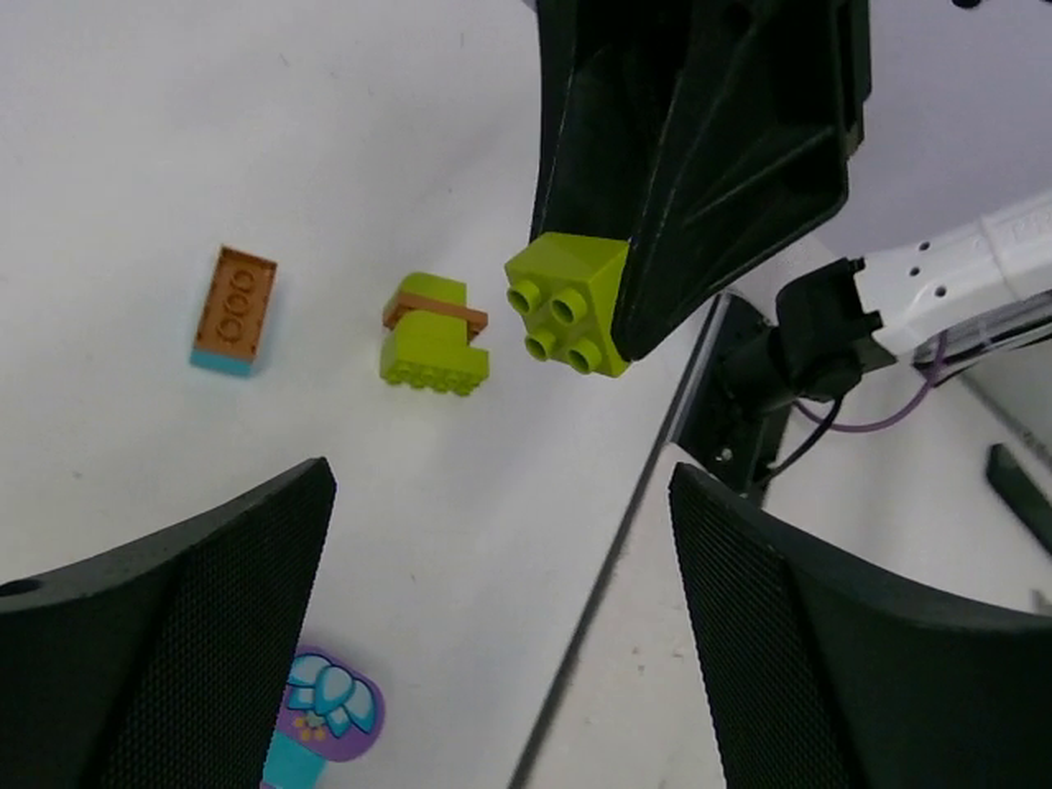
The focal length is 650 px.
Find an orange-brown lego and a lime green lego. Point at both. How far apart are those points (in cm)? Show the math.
Orange-brown lego: at (242, 280), depth ≈ 36.4 cm
Lime green lego: at (564, 278), depth ≈ 16.5 cm
Gap across the image ≈ 17.4 cm
Depth gap = 36.4 - 16.5 = 19.9 cm
Total distance = sqrt(gap across the image^2 + depth gap^2) = sqrt(17.4^2 + 19.9^2) = 26.4 cm
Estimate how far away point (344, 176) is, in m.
0.459
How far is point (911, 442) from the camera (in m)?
0.712
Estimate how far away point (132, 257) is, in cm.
36.3
